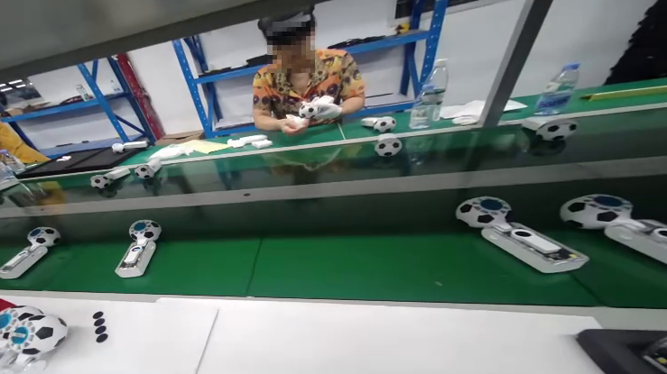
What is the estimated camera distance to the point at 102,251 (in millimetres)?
536

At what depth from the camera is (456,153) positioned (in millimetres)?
1254

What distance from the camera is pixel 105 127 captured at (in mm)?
3281

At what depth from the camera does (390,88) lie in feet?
11.907

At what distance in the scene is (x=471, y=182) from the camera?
1.144m

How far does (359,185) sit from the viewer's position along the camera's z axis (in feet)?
4.237

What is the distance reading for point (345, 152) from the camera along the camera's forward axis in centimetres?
147.2

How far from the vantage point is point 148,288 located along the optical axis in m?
0.415
